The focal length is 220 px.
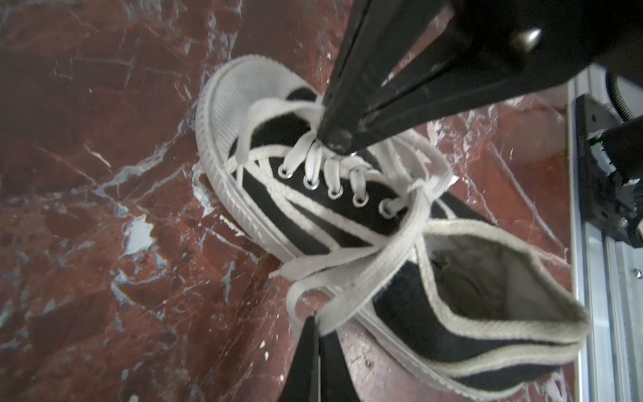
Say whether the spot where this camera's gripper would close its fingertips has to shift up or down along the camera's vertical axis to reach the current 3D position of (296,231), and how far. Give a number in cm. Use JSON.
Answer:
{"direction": "up", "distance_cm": 3.6}

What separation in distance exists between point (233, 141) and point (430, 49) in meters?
0.10

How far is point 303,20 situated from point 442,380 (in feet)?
0.93

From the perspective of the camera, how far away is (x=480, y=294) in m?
0.14

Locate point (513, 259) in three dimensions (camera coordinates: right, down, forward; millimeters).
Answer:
(104, 30, 121)

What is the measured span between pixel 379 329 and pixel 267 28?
245mm

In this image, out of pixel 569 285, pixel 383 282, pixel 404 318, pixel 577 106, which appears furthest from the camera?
pixel 577 106

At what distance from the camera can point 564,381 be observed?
181 mm

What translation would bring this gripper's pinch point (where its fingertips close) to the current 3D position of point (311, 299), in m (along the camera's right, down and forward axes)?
(-0.005, 0.010, 0.054)

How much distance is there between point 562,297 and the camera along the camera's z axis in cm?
10.5

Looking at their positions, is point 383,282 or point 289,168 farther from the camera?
point 289,168

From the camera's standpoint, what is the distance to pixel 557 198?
0.822ft

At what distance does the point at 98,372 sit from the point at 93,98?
15.3 centimetres

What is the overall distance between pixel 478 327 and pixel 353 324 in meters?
0.07

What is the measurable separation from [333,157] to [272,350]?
11.2cm

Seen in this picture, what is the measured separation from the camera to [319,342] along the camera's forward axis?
7.7 cm

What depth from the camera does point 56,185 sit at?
129 mm

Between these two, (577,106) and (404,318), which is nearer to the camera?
(404,318)

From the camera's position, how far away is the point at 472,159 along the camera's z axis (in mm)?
232

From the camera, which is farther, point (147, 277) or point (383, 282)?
point (147, 277)

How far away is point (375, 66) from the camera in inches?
2.53

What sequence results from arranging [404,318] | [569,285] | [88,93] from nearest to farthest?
[404,318] → [88,93] → [569,285]

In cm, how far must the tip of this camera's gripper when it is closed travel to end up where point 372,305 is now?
3.1

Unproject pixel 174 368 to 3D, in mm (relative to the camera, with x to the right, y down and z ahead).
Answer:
(-77, 83, 119)

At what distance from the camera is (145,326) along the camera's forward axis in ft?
0.40

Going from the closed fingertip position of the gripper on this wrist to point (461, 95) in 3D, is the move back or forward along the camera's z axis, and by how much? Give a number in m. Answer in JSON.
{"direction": "back", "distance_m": 0.019}

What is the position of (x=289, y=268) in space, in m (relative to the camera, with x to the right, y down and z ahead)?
(-0.016, 0.033, 0.117)
